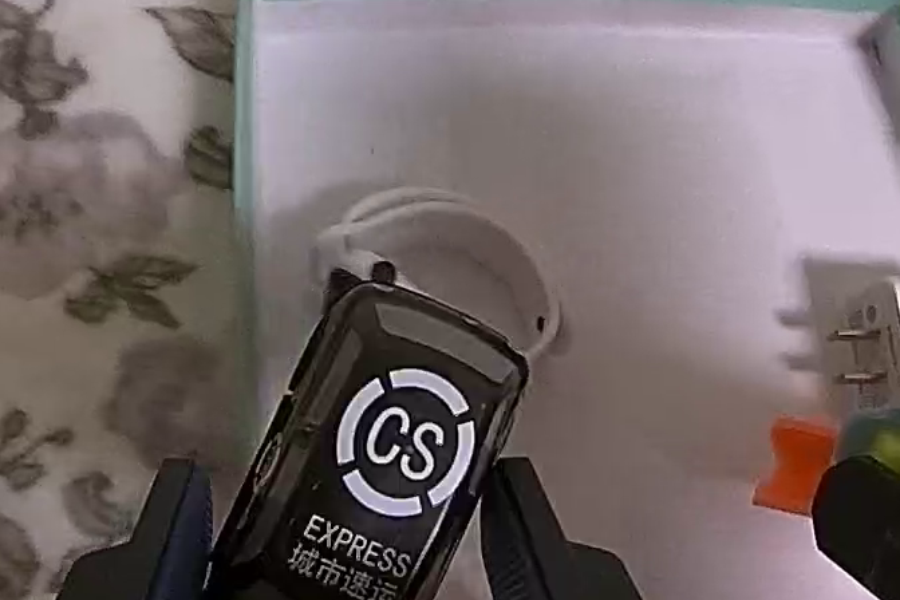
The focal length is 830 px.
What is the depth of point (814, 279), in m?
0.217
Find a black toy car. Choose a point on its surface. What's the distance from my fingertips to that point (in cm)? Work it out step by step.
Where the fingertips would meet: at (336, 485), depth ≈ 13.1 cm
Black toy car: at (382, 441), depth ≈ 10.4 cm
Ahead = object depth - fingertip depth = 10.4 - 13.1 = -2.7 cm
Right of the fingertips ≈ 0.6 cm
Down from the fingertips ≈ -1.3 cm
Straight-line distance = √(ahead² + right² + down²) = √((-2.7)² + 0.6² + (-1.3)²) = 3.1 cm
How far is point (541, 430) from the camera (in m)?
0.200
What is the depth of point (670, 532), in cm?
19.0
